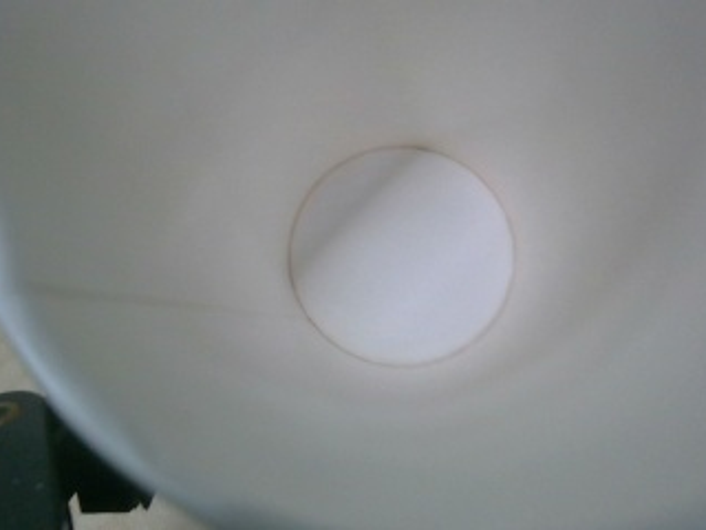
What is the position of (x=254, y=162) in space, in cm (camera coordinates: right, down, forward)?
(-2.1, -2.2, 10.1)

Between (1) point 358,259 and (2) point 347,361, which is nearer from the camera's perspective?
(2) point 347,361

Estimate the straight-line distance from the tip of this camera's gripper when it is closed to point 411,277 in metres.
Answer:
0.016

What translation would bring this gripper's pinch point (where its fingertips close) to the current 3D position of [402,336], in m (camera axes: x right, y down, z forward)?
(0.007, 0.011, 0.010)

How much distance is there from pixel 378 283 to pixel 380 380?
3.5cm

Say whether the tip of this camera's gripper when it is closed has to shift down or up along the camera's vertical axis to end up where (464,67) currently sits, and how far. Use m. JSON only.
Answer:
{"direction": "up", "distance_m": 0.049}

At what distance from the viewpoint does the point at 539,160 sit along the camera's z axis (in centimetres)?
10.4

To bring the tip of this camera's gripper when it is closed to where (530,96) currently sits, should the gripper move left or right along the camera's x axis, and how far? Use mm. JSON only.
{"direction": "right", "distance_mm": 31}

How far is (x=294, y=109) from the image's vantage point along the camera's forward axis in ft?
0.337

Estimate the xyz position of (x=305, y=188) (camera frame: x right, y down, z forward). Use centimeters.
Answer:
(-1.2, -1.8, 11.6)

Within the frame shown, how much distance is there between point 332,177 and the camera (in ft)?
0.400

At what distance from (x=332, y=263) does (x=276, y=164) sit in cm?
3.2

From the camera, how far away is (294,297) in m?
0.112

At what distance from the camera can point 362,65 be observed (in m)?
0.102

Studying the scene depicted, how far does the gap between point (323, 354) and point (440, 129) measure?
0.194ft

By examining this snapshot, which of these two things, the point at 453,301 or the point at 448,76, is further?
the point at 453,301

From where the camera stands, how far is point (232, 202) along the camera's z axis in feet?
0.324

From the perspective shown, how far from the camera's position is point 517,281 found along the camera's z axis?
4.50 inches

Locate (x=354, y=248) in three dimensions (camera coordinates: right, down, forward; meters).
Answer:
(0.000, -0.004, 0.128)

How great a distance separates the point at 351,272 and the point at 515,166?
4.8 centimetres

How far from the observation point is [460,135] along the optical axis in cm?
11.3

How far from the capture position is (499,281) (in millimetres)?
124

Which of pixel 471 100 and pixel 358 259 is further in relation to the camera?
pixel 358 259

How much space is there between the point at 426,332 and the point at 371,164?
0.046 metres
